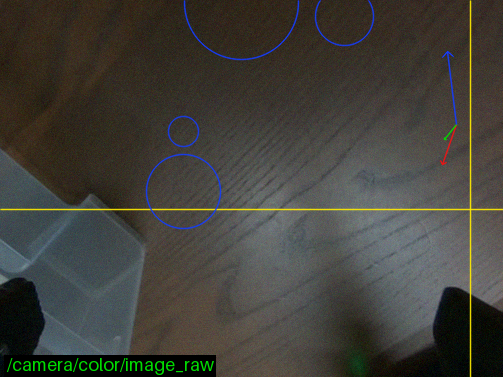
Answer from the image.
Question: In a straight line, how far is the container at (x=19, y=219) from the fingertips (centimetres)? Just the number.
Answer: 29.0

